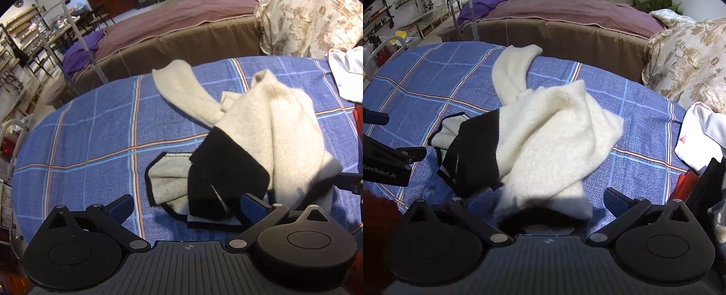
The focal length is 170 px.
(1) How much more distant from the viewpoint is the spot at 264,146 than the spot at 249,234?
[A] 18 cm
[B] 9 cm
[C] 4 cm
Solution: [A]
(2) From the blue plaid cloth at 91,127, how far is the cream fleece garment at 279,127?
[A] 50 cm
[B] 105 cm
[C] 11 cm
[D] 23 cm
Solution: [A]
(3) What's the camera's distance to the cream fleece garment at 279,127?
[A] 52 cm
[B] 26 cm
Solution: [B]
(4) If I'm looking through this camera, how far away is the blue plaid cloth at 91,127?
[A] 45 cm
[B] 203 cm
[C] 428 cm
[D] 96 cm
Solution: [A]
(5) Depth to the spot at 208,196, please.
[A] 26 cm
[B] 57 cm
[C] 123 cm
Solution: [A]
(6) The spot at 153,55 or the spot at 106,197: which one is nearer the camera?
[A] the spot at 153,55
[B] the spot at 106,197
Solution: [B]
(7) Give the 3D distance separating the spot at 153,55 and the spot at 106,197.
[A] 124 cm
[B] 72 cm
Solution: [B]
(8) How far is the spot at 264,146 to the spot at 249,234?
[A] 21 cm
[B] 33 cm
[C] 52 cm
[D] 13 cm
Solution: [A]
